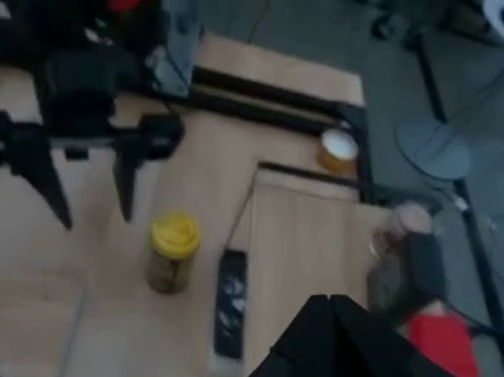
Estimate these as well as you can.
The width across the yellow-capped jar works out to 4.3 cm.
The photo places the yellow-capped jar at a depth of 41.8 cm.
